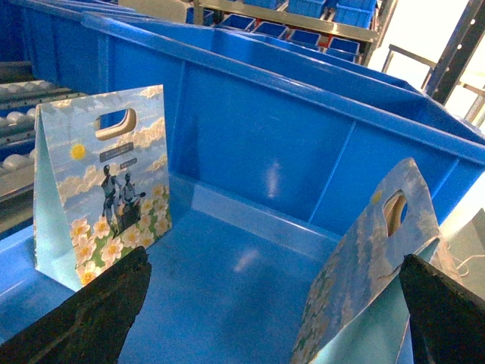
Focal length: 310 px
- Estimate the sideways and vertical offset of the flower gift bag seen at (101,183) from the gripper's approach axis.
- You'd move 12.3 cm to the left and 4.2 cm down.
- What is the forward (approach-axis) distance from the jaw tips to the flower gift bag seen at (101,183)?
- Looks like 12.5 cm.
